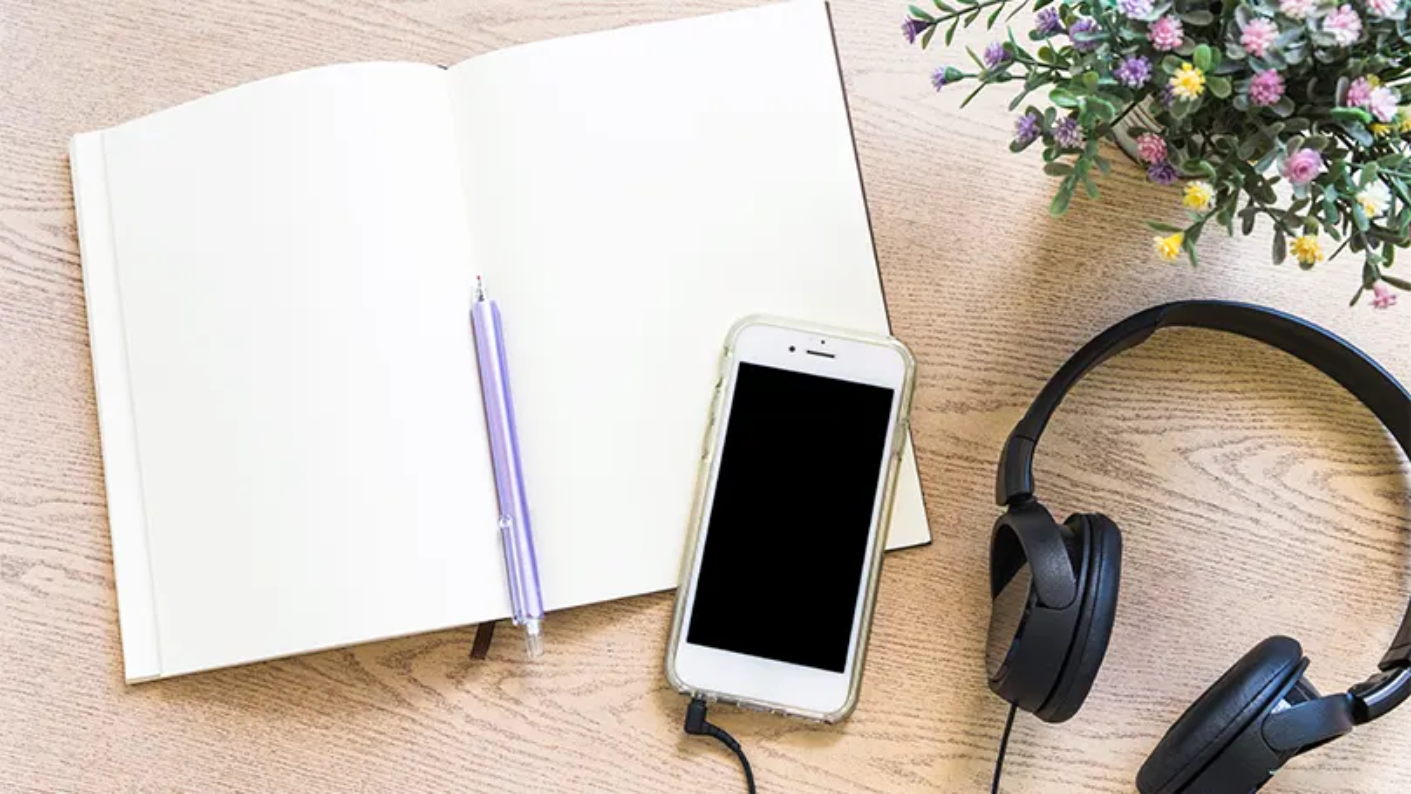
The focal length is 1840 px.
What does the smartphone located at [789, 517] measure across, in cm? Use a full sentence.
The smartphone located at [789, 517] has a width of 7.0 cm.
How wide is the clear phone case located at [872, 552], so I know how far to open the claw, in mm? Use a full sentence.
The clear phone case located at [872, 552] measures 71 mm across.
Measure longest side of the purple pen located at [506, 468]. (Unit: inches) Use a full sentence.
The longest visible dimension of the purple pen located at [506, 468] is 5.5 in.
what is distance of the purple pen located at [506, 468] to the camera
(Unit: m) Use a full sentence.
In camera coordinates, the purple pen located at [506, 468] has a depth of 0.669 m.
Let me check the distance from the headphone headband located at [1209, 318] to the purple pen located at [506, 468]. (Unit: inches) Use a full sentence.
The headphone headband located at [1209, 318] and the purple pen located at [506, 468] are 10.3 in apart.
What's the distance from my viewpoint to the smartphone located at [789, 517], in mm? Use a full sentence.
Along the camera's viewing axis, the smartphone located at [789, 517] is 683 mm out.
